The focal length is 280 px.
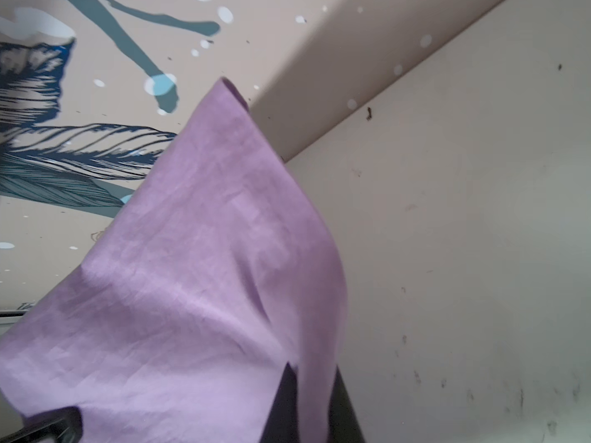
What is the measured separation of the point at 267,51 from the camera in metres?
0.245

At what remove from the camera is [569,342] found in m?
0.149

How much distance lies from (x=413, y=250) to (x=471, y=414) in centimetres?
10.3

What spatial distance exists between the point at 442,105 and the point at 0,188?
48.2 centimetres

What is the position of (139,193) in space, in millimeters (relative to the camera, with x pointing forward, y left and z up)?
(133, 73, 12)

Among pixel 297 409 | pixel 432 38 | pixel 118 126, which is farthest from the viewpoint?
pixel 118 126

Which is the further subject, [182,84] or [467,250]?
[182,84]

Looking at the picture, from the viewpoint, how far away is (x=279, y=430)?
2.63 inches

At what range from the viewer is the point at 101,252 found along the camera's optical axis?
0.136 metres

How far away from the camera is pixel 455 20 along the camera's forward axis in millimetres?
221

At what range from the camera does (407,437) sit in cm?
19.6

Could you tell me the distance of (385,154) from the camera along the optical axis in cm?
24.1

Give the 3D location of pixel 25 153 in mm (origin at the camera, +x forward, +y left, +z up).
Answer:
(303, 283, 67)

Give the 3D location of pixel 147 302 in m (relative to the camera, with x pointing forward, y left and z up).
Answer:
(0.131, 0.067, -0.034)

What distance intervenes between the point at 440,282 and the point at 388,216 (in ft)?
0.204

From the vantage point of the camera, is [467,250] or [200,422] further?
[467,250]

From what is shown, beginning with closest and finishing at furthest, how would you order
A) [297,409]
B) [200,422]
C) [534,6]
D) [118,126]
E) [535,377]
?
[297,409] → [200,422] → [535,377] → [534,6] → [118,126]

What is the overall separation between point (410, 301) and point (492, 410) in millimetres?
73

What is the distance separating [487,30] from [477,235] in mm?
144

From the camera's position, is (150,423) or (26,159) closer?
(150,423)

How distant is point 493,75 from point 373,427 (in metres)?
0.258

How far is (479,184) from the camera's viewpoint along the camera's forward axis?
0.189 m

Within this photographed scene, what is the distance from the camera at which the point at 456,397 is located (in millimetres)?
181
